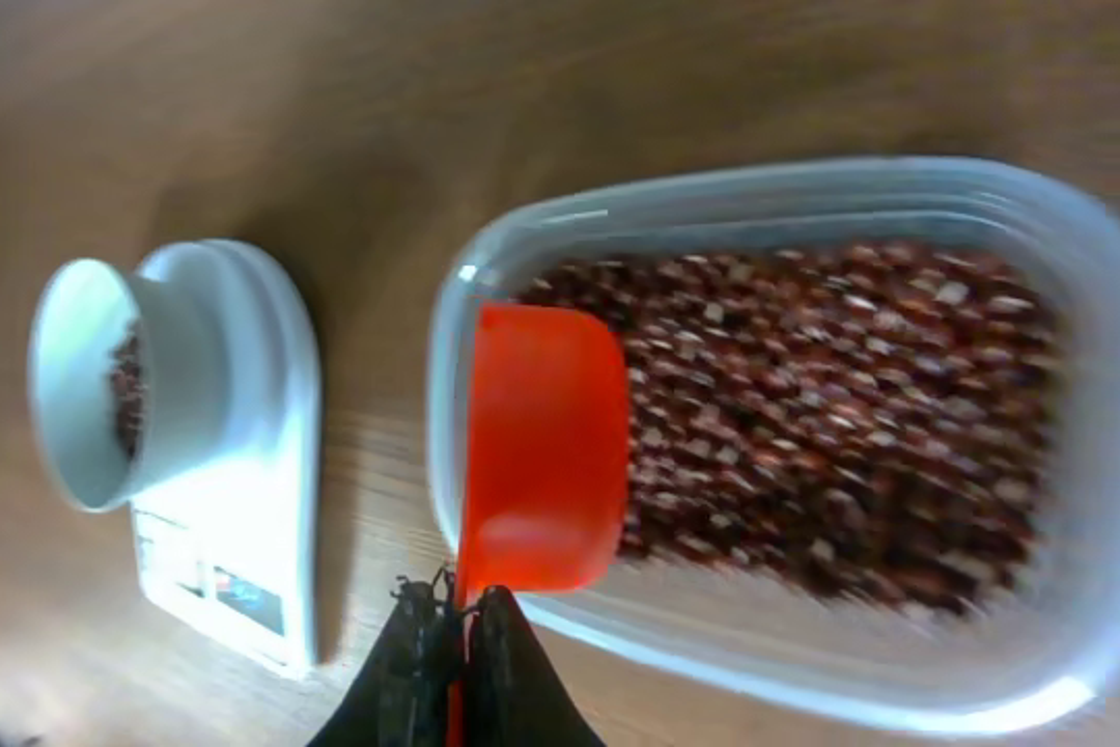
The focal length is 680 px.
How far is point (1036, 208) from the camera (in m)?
0.120
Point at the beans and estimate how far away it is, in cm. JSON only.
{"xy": [830, 416], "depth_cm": 17.3}
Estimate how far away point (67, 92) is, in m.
0.521
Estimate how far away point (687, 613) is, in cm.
17.1
